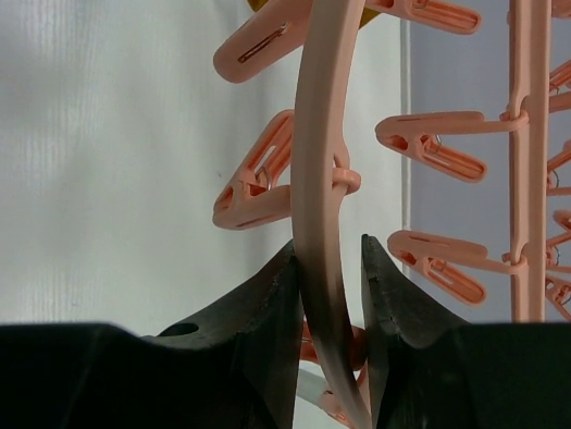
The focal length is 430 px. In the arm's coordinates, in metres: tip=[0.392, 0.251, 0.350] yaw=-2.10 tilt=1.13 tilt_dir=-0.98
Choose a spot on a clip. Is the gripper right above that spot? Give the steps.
Clip: at (251, 200)
Spot straight below the gripper: (107, 234)
Error right in the picture ≈ -0.025 m, ignoring height (the point only appears right of the landing spot because of the viewpoint)
Error up in the picture ≈ 0.015 m
Picture right, in the arm's axes = (cos(yaw), sin(yaw)) = (cos(-2.10), sin(-2.10)) = (-0.505, -0.863)
Picture up, in the arm's axes = (-sin(yaw), cos(yaw)) = (0.863, -0.505)
Move = error right × picture right + error up × picture up = -0.025 × (-0.505, -0.863) + 0.015 × (0.863, -0.505) = (0.026, 0.014) m
Goal = tip + move = (0.392, 0.251) + (0.026, 0.014) = (0.418, 0.265) m
Distance to move = √(0.026² + 0.014²) = 0.030 m
Lined up (within 0.02 m)? 0.030 ≥ 0.02, so no
